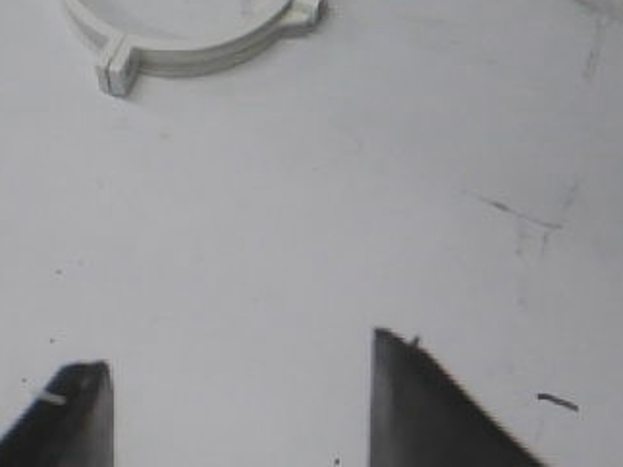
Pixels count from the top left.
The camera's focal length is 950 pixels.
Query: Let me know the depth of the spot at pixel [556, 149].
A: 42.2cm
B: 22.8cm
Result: A
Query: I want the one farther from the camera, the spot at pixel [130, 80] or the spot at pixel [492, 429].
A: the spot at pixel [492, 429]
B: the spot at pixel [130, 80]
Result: B
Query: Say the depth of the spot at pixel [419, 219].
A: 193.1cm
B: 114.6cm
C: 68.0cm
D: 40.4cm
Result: D
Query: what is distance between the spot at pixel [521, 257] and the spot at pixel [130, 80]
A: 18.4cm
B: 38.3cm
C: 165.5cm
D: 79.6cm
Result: A
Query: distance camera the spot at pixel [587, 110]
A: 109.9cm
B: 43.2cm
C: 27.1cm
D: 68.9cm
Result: B
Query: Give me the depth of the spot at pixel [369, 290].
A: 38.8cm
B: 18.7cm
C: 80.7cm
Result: A
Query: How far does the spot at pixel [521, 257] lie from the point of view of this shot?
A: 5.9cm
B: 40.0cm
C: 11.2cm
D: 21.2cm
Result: B
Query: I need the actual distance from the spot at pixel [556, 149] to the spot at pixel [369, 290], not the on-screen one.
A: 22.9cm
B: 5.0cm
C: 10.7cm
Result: C
